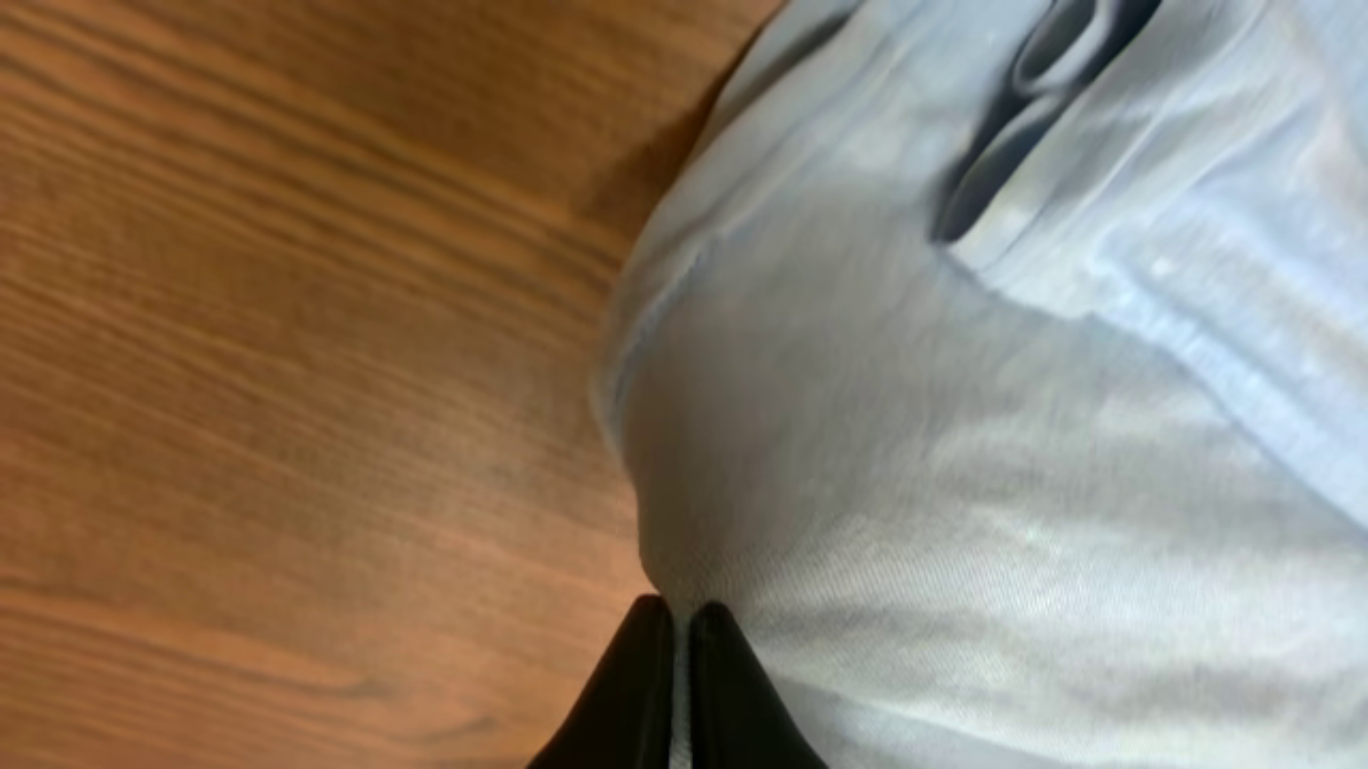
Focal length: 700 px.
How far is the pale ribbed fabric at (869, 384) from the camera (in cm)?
17.3
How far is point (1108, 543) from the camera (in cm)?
16.8
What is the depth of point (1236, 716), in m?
0.180
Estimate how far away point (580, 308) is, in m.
0.169
